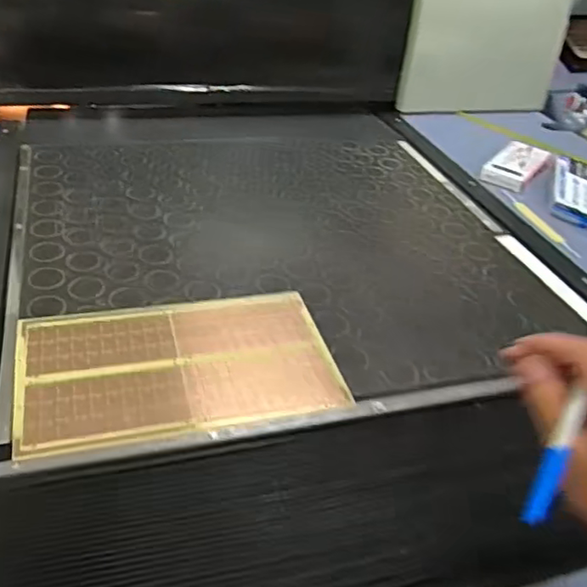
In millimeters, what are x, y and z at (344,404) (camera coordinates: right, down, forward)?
(47, 105, 597)

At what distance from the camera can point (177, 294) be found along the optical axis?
28.18 inches

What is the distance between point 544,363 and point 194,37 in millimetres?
1985

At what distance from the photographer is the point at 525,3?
1.421m

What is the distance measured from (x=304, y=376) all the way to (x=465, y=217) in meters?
0.456

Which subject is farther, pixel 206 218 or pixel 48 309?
pixel 206 218

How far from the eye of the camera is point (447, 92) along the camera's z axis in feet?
5.582

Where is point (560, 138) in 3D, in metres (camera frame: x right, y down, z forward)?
(0.628, -0.372, 1.435)

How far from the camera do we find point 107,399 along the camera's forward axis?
576mm

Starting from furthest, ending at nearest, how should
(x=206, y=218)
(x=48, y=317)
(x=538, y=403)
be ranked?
(x=206, y=218), (x=48, y=317), (x=538, y=403)

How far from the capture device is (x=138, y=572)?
49.2 cm

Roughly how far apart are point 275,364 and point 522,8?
1243mm

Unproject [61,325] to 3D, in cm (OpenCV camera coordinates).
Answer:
(-25.2, 3.3, 63.7)

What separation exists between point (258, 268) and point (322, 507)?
33.3 cm

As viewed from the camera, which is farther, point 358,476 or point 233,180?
point 233,180

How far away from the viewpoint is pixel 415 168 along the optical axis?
42.67 inches

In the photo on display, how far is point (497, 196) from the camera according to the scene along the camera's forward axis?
1030 millimetres

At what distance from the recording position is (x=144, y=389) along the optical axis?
589 millimetres

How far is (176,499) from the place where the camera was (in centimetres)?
52.2

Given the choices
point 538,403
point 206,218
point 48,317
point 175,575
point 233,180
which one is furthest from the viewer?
point 233,180

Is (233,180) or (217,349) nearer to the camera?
(217,349)

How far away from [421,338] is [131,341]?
1.071ft

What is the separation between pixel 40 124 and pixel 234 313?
93.5 cm
